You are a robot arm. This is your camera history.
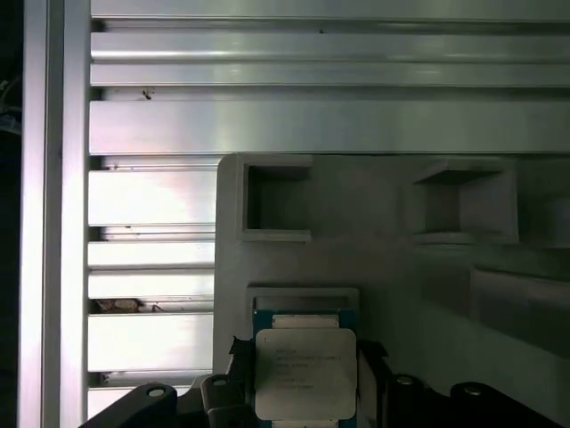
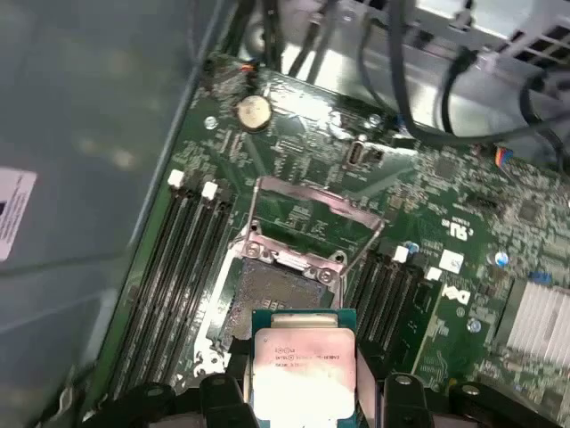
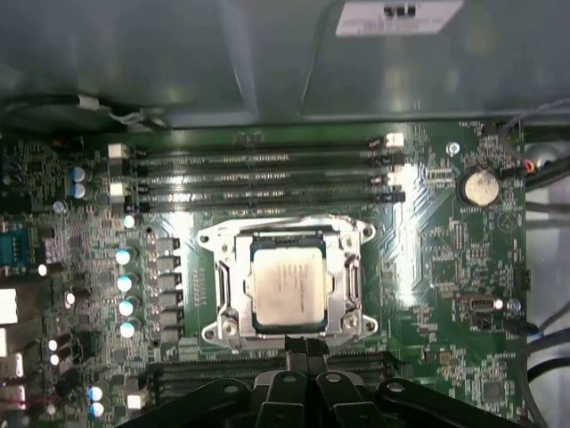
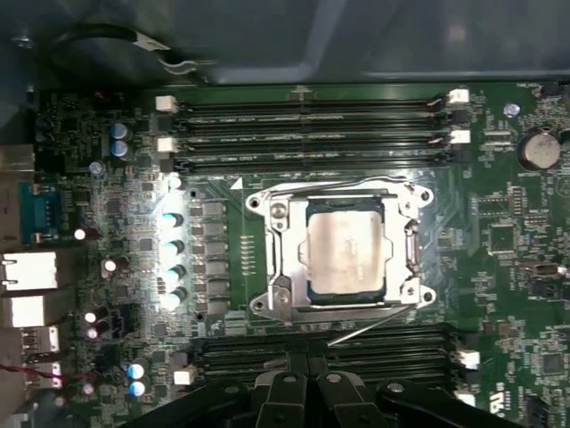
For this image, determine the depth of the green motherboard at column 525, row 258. Roughly 20.2 centimeters.
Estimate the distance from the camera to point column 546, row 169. Roughly 19.9 centimeters.
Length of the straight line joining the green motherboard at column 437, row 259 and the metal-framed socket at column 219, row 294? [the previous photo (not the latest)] Roughly 13.0 centimeters.
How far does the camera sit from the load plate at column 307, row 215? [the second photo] Roughly 21.8 centimeters.
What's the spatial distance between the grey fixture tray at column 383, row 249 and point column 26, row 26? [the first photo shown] Roughly 23.7 centimeters.
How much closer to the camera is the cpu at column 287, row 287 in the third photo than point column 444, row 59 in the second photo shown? 3.4 centimeters.
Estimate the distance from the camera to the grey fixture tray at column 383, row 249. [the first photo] Roughly 19.4 centimeters.
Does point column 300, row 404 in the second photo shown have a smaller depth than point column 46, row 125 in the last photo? Yes.
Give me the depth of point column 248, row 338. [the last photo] Roughly 19.2 centimeters.
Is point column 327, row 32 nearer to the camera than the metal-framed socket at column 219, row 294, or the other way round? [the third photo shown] Point column 327, row 32.
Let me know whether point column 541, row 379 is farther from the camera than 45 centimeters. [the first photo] No.
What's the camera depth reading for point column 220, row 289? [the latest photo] Roughly 18.5 centimeters.
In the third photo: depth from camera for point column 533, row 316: Roughly 22.9 centimeters.
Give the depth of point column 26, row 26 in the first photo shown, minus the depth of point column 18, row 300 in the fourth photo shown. 4.0 centimeters.
